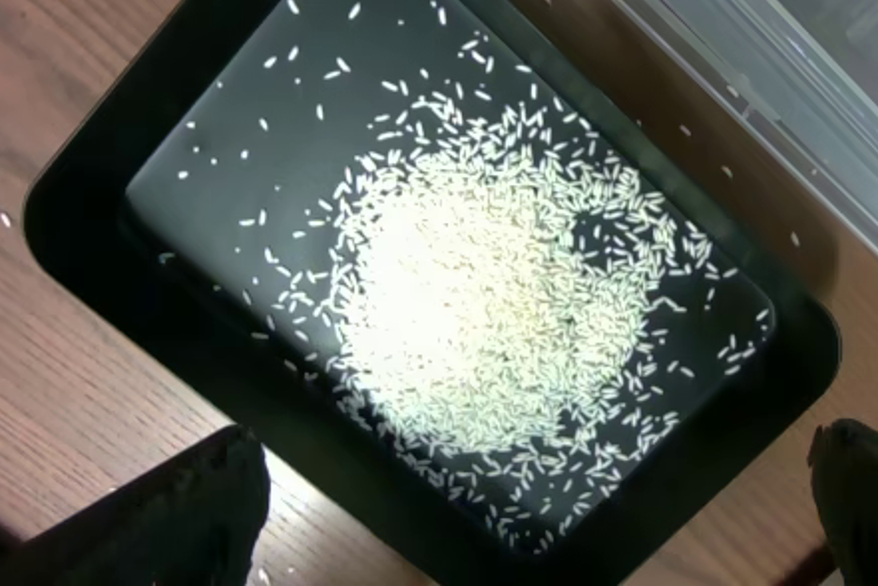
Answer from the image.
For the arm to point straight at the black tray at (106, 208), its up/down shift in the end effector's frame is 3.7 cm down.
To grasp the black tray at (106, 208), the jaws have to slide left.
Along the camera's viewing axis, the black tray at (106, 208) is 26.5 cm out.
